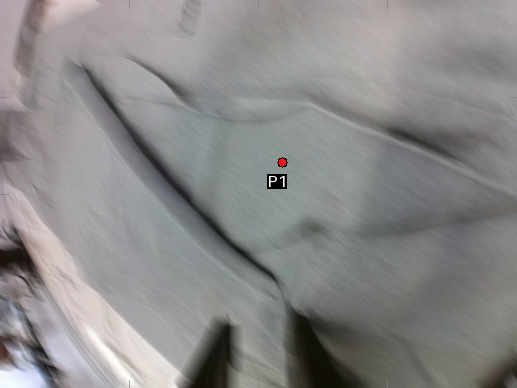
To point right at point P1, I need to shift ten millimetres right and fifty-four millimetres up.
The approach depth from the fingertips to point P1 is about thirty-two millimetres.
